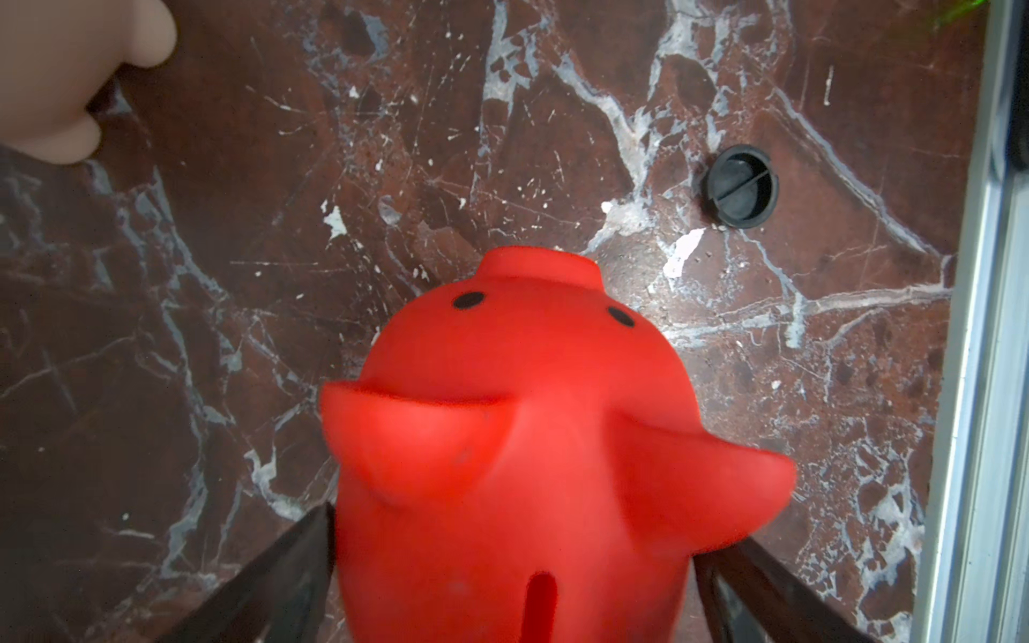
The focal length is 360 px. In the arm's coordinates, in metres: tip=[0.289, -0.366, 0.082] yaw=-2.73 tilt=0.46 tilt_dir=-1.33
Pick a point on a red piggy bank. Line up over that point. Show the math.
Red piggy bank: pixel (541, 483)
Spot straight below the gripper: (499, 434)
Offset right in the image ≈ 0.002 m
Offset up in the image ≈ 0.025 m (as if seen from straight overhead; perspective puts the point's pixel below the landing spot)
Image right, in the arm's axes = (cos(yaw), sin(yaw)) = (cos(-2.73), sin(-2.73)) = (-0.916, -0.400)
Image up, in the arm's axes = (-sin(yaw), cos(yaw)) = (0.400, -0.916)
Move = offset right * image right + offset up * image up = 0.002 * (-0.916, -0.400) + 0.025 * (0.400, -0.916) = (0.008, -0.024) m
New position = tip + move = (0.289, -0.366) + (0.008, -0.024) = (0.297, -0.390) m
Length of the move = sqrt(0.008^2 + (-0.024)^2) = 0.025 m
Lined up before moving (within 0.02 m)? 0.025 >= 0.02, so no
